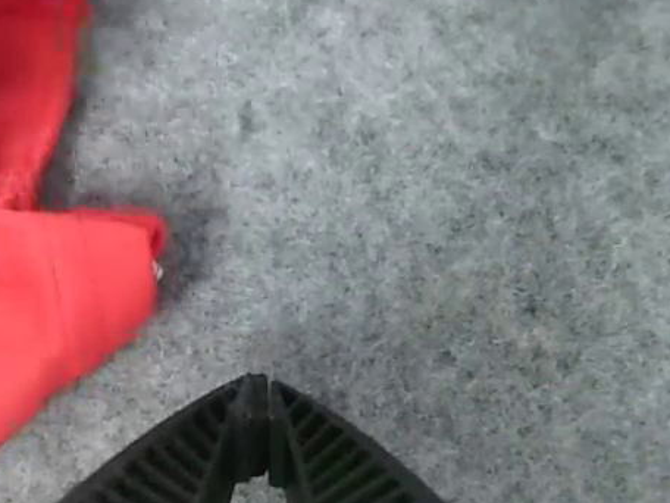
Query: What is the true 3D distance from pixel (x=542, y=72) to pixel (x=581, y=174) in inches? Round it.
Result: 1 in.
Query: Need depth of pixel (x=75, y=443) from the camera. In inches, please. Round it.
Result: 5 in.
Query: Distance of pixel (x=46, y=118) from the lens in inches? Round it.
Result: 5 in.
Query: Say which is nearer to the lens: pixel (x=542, y=72) or pixel (x=134, y=258).
Result: Pixel (x=134, y=258).
Query: Depth to pixel (x=581, y=174), please. In inches, please. Round it.
Result: 6 in.
